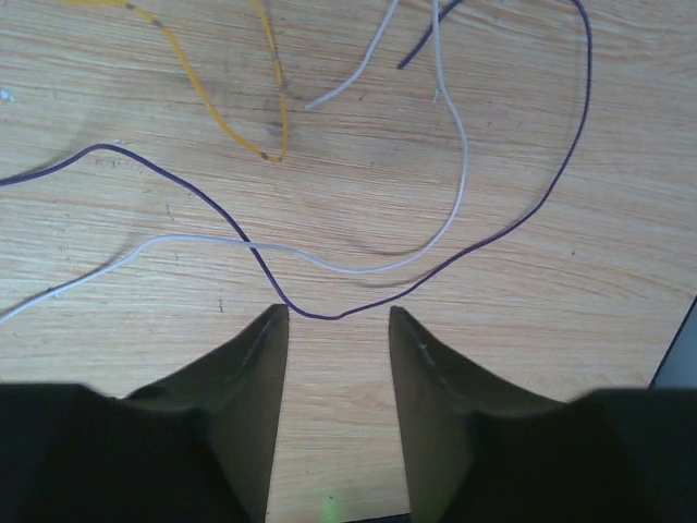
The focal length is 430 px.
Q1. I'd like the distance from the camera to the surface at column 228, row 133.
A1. 18.2 cm

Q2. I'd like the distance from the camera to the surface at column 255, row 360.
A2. 9.4 cm

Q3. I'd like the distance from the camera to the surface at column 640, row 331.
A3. 30.8 cm

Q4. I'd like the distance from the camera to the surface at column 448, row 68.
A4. 19.4 cm

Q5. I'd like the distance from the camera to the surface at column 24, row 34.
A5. 15.1 cm

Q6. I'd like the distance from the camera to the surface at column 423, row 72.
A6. 19.2 cm

